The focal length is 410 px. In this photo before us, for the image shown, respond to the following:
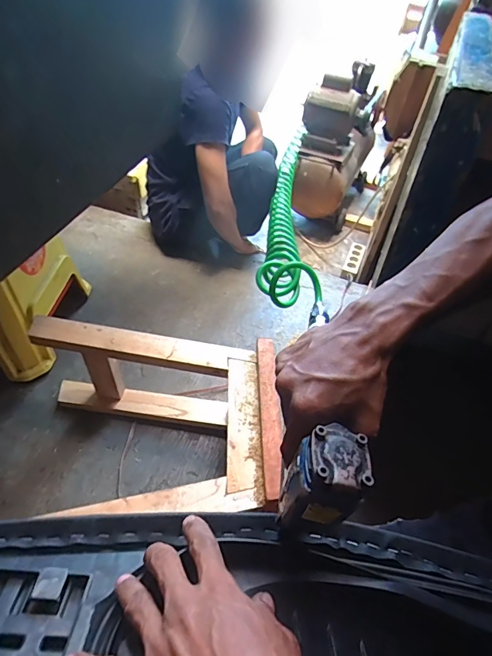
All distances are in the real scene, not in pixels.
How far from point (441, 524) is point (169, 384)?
0.704m

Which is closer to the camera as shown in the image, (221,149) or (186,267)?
(221,149)

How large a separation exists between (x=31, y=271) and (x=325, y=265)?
0.993m

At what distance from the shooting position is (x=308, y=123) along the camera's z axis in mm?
1542

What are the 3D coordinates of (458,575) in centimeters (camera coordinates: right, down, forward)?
(18.9, 22.0, 36.7)

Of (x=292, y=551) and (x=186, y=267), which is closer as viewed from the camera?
(x=292, y=551)

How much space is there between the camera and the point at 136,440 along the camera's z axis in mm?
893

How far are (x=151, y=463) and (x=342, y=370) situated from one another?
2.157 ft

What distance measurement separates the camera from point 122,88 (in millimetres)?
1036

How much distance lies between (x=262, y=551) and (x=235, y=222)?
0.991 m

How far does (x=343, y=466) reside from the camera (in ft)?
0.923

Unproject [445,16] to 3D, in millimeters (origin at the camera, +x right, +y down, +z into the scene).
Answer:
(778, -1219, 1603)

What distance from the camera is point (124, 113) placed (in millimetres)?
1090

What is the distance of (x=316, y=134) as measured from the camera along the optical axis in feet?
4.647

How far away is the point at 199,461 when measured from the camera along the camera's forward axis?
87.8 cm

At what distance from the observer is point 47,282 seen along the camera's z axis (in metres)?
0.972

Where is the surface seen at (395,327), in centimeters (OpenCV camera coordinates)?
(11.9, -0.1, 32.9)

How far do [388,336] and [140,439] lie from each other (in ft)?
2.306

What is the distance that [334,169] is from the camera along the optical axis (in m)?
1.474

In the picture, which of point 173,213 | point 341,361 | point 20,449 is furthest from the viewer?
point 173,213

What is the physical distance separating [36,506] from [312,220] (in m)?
1.356

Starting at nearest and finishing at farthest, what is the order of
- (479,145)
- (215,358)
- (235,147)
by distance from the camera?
1. (479,145)
2. (215,358)
3. (235,147)

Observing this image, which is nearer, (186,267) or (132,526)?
(132,526)
